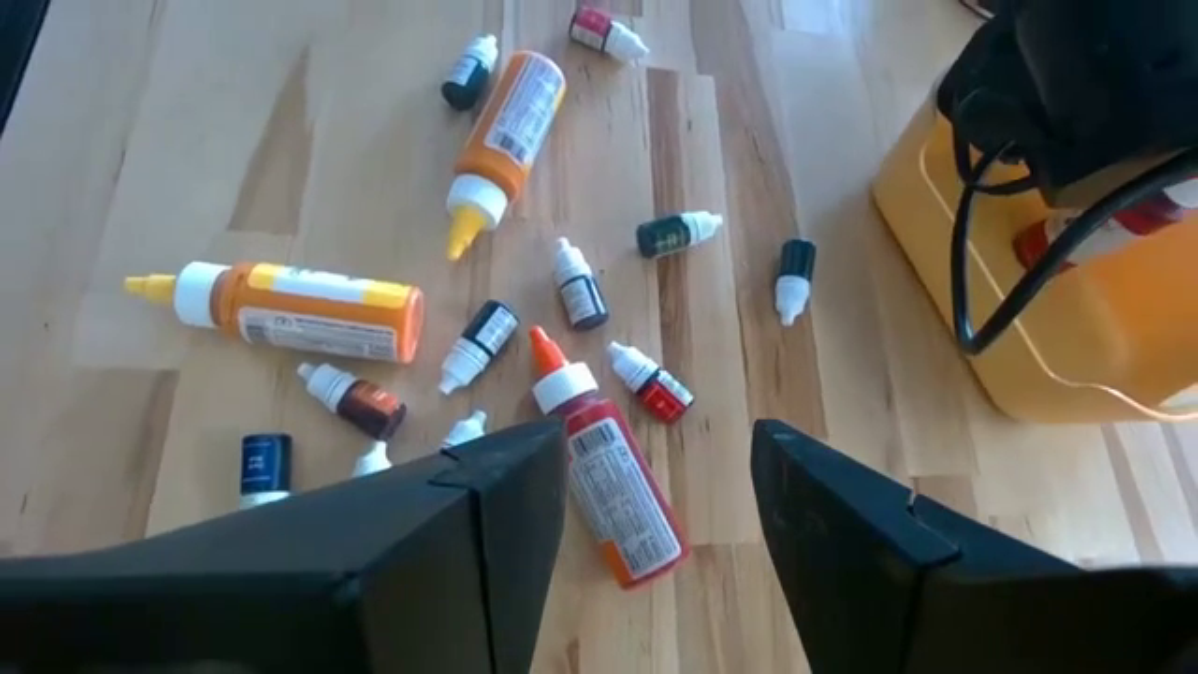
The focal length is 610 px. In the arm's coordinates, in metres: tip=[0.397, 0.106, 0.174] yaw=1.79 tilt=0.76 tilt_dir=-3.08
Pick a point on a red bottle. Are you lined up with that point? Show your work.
Red bottle: at (613, 485)
Going straight down, the gripper lands at: (573, 531)
Offset right in the picture ~ 0.013 m
Offset up in the picture ~ 0.016 m
Picture right, in the arm's axes = (cos(yaw), sin(yaw)) = (cos(1.79), sin(1.79)) = (-0.217, 0.976)
Picture up, in the arm's axes = (-sin(yaw), cos(yaw)) = (-0.976, -0.217)
Move = offset right * picture right + offset up * picture up = 0.013 * (-0.217, 0.976) + 0.016 * (-0.976, -0.217) = (-0.018, 0.009) m
New position = tip + move = (0.397, 0.106) + (-0.018, 0.009) = (0.379, 0.115) m
Distance to move = sqrt((-0.018)**2 + 0.009**2) = 0.02012 m
Lined up (within 0.02 m)? 0.02012 >= 0.02, so no
